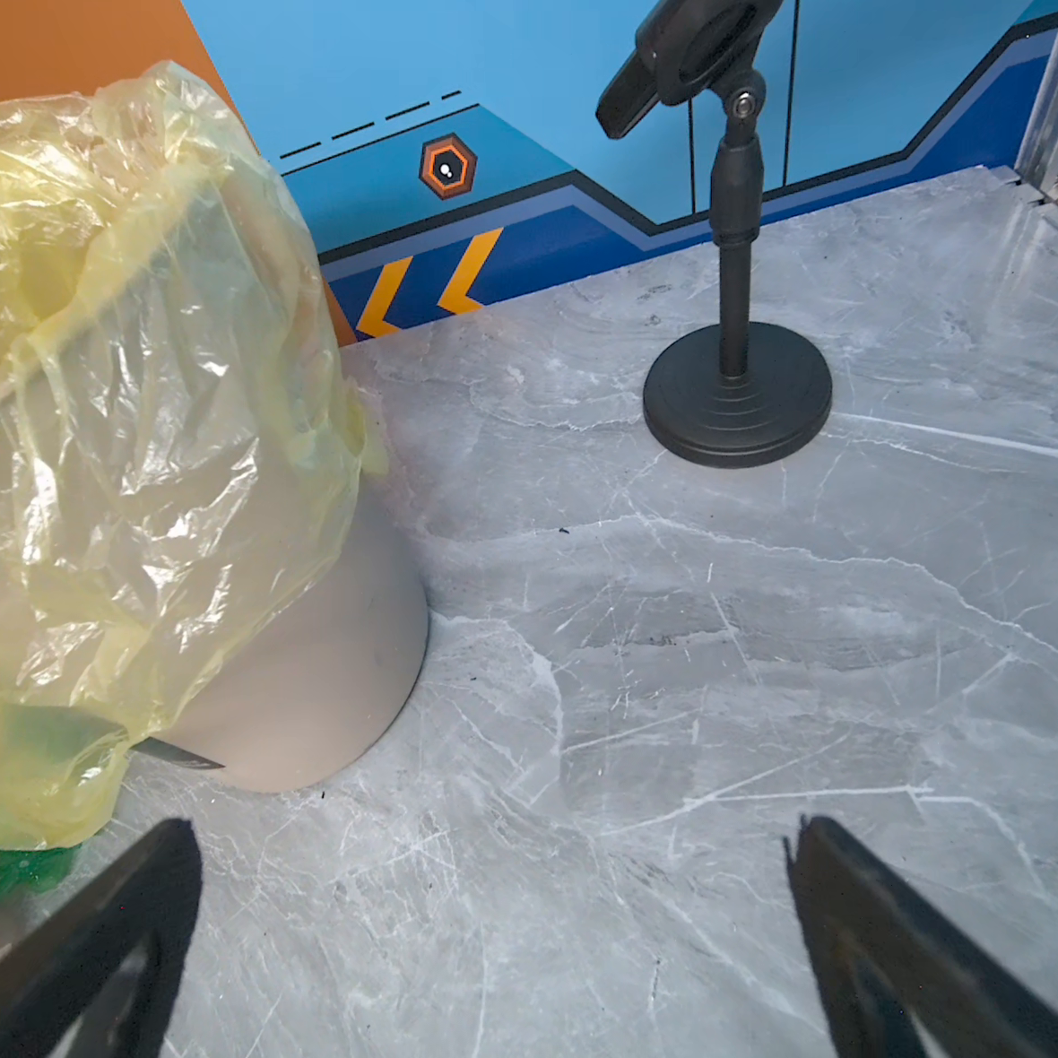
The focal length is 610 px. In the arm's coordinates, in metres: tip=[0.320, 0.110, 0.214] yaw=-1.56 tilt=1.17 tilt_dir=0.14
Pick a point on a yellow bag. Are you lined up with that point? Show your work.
Yellow bag: pixel (27, 450)
Spot straight below the gripper: (635, 961)
Offset right in the image ~ -0.098 m
Offset up in the image ~ 0.076 m
Image right, in the arm's axes = (cos(yaw), sin(yaw)) = (cos(-1.56), sin(-1.56)) = (0.011, -1.000)
Image up, in the arm's axes = (-sin(yaw), cos(yaw)) = (1.000, 0.011)
Move = offset right * image right + offset up * image up = -0.098 * (0.011, -1.000) + 0.076 * (1.000, 0.011) = (0.075, 0.099) m
Goal = tip + move = (0.320, 0.110) + (0.075, 0.099) = (0.395, 0.209) m
Length of the move = sqrt(0.075**2 + 0.099**2) = 0.124 m
Lined up (within 0.02 m)? 0.124 >= 0.02, so no
